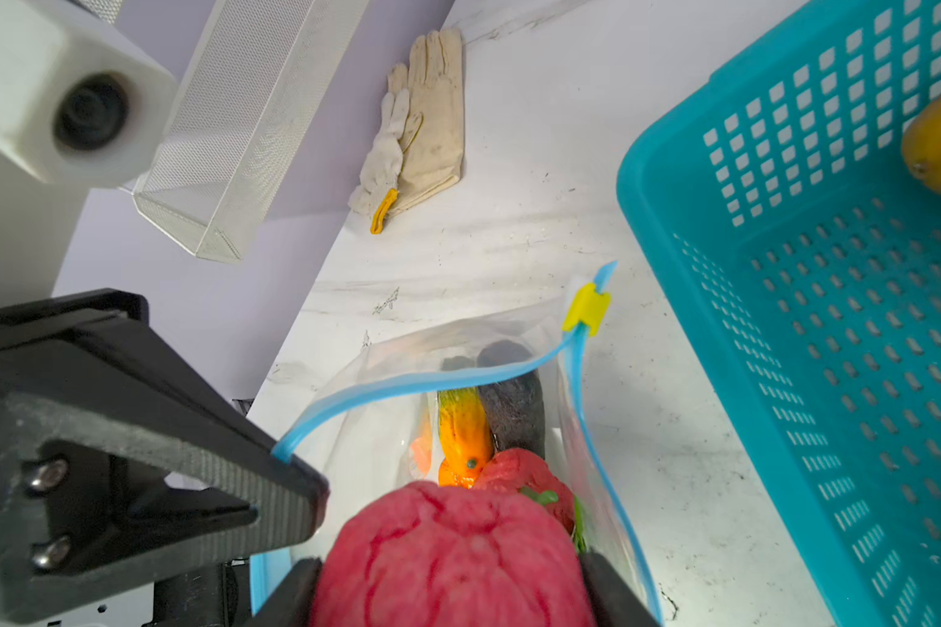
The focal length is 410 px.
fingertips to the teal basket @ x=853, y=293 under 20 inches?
Yep
